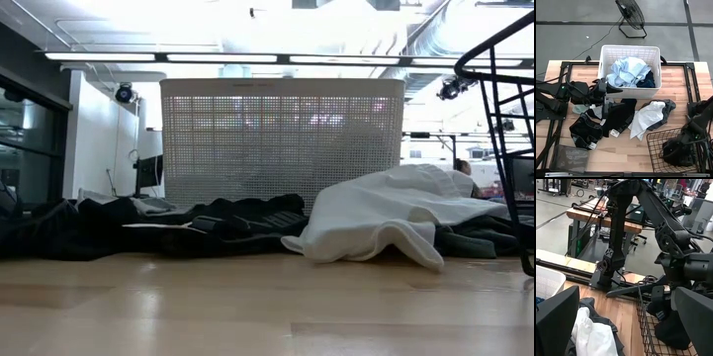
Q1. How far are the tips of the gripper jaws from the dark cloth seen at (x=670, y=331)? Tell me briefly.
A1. Distance is 17.6 inches.

